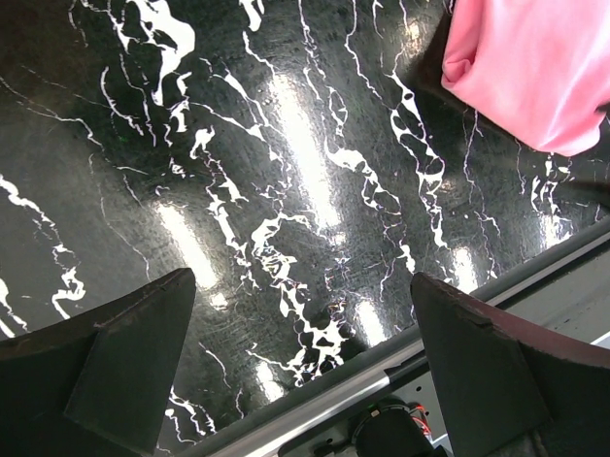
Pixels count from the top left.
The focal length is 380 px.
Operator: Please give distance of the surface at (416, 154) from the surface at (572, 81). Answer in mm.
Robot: 141 millimetres
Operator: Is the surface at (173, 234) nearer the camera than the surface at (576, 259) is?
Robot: yep
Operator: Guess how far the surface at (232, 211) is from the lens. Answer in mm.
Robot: 265 millimetres
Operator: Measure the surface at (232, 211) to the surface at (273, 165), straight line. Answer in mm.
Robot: 43 millimetres
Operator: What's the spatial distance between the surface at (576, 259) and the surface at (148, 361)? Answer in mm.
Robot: 452 millimetres
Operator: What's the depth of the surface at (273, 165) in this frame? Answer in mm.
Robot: 264 millimetres
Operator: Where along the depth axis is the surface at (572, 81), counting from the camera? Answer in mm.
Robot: 300 millimetres
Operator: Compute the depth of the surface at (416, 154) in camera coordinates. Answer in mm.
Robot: 296 millimetres
